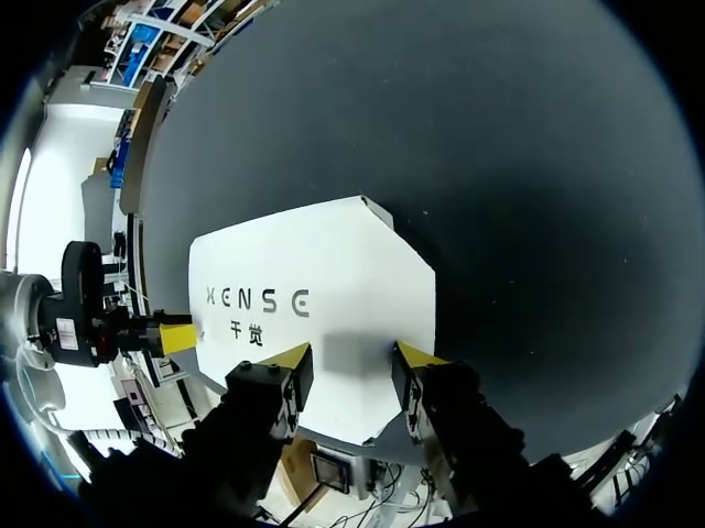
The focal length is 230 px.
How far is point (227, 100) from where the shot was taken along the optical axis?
239 mm

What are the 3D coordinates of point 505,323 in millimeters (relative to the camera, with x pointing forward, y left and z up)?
(116, -91, -36)

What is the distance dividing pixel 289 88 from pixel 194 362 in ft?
1.413

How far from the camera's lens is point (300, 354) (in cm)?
9.4

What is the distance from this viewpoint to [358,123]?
0.152 meters

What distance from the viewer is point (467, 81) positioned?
11.2cm

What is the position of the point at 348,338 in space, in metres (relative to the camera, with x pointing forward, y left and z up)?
(0.110, 0.003, -0.036)

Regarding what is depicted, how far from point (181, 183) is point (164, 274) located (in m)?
0.186

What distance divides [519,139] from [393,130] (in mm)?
87

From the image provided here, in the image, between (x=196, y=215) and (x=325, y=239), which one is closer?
(x=325, y=239)

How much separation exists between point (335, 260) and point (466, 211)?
82 millimetres

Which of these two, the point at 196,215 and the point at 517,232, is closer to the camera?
the point at 517,232

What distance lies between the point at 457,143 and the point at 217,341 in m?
0.243

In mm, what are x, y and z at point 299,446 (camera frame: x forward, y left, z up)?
(862, 276, -896)

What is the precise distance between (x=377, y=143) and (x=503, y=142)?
0.087 metres

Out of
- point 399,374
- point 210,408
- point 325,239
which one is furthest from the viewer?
point 210,408

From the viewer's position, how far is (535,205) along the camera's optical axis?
0.104 m

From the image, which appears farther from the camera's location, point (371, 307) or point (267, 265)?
point (267, 265)

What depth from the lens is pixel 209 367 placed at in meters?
0.195

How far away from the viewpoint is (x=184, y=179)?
29.4 cm

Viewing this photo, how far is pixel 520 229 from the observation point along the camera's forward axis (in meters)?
0.110

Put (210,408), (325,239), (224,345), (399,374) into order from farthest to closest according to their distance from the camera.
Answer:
(210,408), (224,345), (325,239), (399,374)

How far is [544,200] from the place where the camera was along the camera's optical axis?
101 mm
